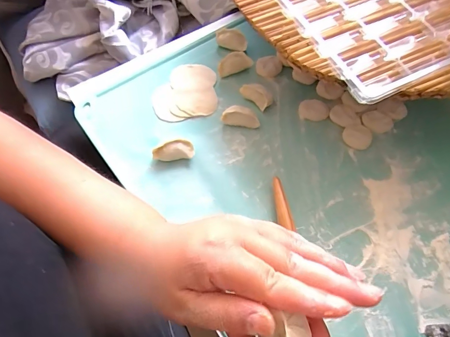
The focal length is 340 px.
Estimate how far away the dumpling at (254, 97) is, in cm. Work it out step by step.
Edge pixels: (243, 84), (270, 105)
True size ≈ 4.9 cm
Apparent size = √((270 - 243)² + (105 - 84)²) = 34 px
Distance = focal length · true size / apparent size = 340 · 4.9 / 34 = 49.0 cm
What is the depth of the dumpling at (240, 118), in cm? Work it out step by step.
Edge pixels: (221, 117), (260, 123)
True size ≈ 5.5 cm
Apparent size = √((260 - 221)² + (123 - 117)²) = 39 px
Distance = focal length · true size / apparent size = 340 · 5.5 / 39 = 47.9 cm
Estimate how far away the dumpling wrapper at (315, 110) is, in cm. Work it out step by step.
Edge pixels: (298, 110), (329, 110)
True size ≈ 4.5 cm
Apparent size = 329 - 298 = 31 px
Distance = focal length · true size / apparent size = 340 · 4.5 / 31 = 49.4 cm
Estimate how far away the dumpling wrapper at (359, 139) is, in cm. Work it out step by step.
Edge pixels: (342, 137), (372, 137)
True size ≈ 4.2 cm
Apparent size = 372 - 342 = 30 px
Distance = focal length · true size / apparent size = 340 · 4.2 / 30 = 47.6 cm
